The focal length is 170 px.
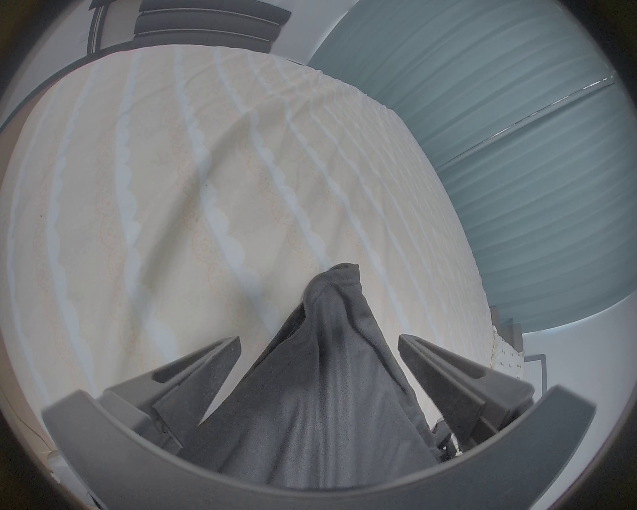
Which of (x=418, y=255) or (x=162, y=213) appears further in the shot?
(x=418, y=255)

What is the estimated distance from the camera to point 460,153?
854 millimetres

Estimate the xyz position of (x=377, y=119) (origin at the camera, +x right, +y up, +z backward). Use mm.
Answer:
(214, 484, -497)

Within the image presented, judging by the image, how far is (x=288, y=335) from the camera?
13.6 centimetres

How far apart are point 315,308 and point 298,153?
19.0cm

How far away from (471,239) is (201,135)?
1588mm

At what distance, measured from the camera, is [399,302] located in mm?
234

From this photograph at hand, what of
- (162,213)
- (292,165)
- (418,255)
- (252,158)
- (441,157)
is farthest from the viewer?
(441,157)

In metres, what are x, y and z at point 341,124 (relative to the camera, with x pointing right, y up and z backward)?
(0.052, 0.280, -0.314)

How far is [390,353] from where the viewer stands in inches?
6.95

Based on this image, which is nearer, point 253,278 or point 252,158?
point 253,278

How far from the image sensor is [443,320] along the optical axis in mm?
316

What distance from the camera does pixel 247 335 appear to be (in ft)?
0.39

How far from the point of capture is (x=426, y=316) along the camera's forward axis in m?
0.27

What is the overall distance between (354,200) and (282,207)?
0.12 metres

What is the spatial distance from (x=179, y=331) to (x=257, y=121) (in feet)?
0.79

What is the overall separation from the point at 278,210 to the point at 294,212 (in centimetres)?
1.8

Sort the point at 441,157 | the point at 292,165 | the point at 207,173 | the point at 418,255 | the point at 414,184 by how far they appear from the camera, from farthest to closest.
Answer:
1. the point at 441,157
2. the point at 414,184
3. the point at 418,255
4. the point at 292,165
5. the point at 207,173

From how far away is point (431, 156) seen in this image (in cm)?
100.6

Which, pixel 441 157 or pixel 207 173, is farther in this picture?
pixel 441 157

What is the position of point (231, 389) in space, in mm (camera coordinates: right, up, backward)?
(-63, -98, -98)

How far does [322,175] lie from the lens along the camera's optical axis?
21.8 centimetres

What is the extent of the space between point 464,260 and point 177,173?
2.990 ft
